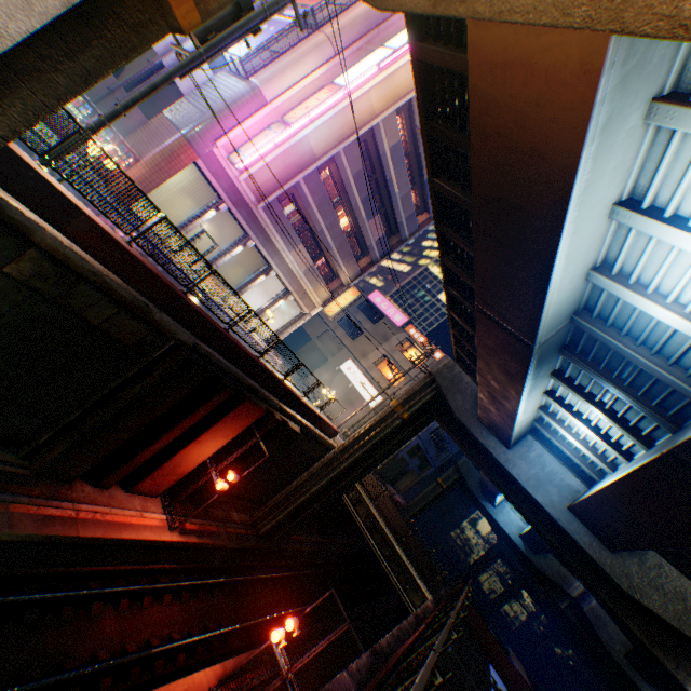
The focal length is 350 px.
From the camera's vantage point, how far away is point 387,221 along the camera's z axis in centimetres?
2955

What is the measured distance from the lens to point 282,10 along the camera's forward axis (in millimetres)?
8367

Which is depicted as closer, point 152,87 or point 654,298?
point 654,298

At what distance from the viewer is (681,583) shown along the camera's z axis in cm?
1330

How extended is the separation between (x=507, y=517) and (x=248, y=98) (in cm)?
4364

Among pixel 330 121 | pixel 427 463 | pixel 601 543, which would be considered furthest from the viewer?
pixel 427 463

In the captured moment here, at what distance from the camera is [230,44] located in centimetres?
826

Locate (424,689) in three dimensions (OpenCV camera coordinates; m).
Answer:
(0.85, 3.69, 3.71)

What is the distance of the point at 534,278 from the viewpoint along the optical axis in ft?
23.6

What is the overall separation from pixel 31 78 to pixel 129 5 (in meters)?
1.70

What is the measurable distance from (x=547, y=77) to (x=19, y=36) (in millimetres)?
6661

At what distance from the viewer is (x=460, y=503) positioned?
7356cm

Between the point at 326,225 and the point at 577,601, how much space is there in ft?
136

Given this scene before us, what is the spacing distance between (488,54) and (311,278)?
73.6 feet

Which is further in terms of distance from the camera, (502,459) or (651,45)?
(502,459)

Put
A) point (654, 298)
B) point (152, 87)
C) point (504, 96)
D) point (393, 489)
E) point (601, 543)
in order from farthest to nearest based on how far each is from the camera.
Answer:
point (393, 489) > point (601, 543) > point (152, 87) > point (654, 298) > point (504, 96)

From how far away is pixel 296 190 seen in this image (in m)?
21.7

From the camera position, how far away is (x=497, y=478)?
18281 millimetres

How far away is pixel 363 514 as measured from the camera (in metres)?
22.7

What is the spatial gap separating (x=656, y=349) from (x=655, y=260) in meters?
2.34

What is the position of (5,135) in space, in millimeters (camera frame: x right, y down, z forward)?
(-4983, -3082, 5070)

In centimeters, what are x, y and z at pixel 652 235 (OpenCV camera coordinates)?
(525, -187, 590)

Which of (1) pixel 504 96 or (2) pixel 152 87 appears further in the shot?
(2) pixel 152 87
